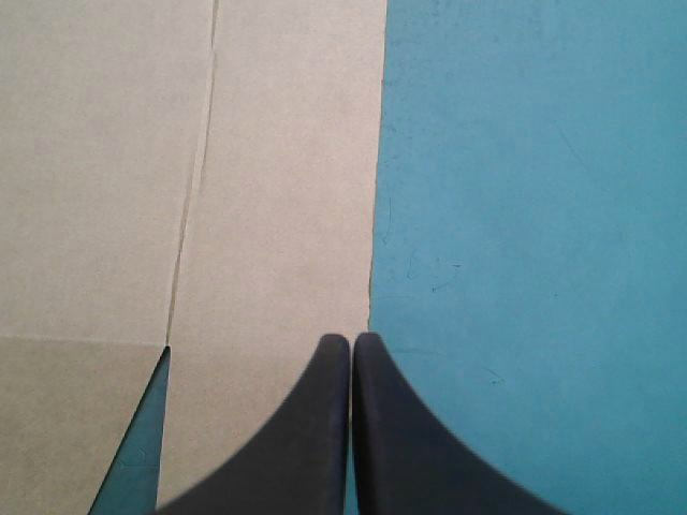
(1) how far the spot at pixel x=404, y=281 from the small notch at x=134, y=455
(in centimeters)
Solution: 15.8 centimeters
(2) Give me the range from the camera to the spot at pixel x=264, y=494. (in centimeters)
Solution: 6.3 centimeters
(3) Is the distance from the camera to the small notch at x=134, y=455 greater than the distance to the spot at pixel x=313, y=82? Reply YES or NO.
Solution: NO
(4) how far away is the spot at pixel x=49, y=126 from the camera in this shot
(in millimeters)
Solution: 286 millimeters
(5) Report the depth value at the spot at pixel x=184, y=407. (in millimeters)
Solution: 261 millimeters
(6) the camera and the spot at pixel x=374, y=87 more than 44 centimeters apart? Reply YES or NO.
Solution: NO
